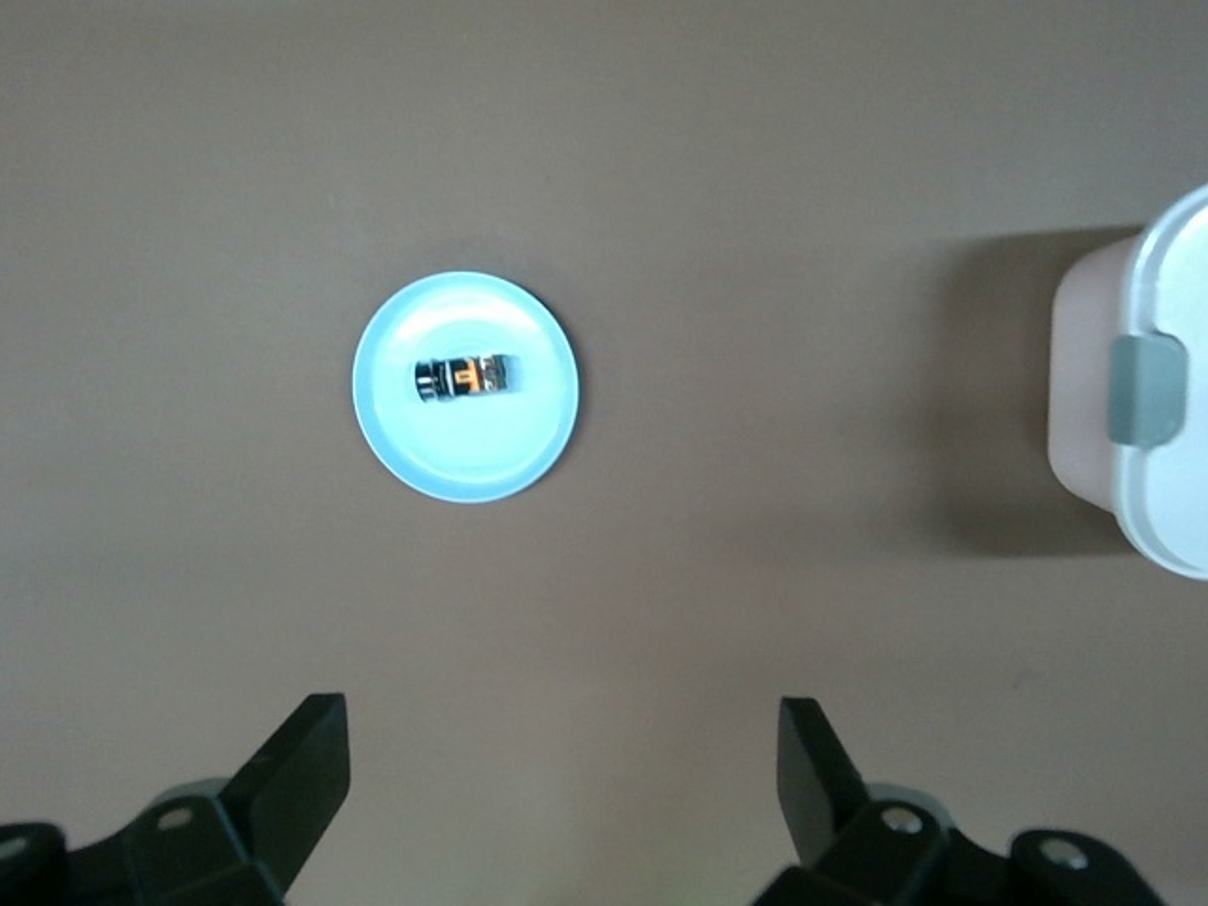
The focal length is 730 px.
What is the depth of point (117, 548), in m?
0.647
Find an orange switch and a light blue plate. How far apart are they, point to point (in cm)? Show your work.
Orange switch: pixel (467, 378), depth ≈ 56.6 cm
Light blue plate: pixel (453, 453), depth ≈ 60.6 cm
Difference in the image plane ≈ 6.1 cm
Depth difference = 60.6 − 56.6 = 4.0 cm
Straight-line distance = √(difference in the image plane² + depth difference²) = √(6.1² + 4.0²) = 7.3 cm
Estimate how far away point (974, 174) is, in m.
0.551
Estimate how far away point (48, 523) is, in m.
0.647
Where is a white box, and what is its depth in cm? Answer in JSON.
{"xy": [1156, 406], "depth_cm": 42.3}
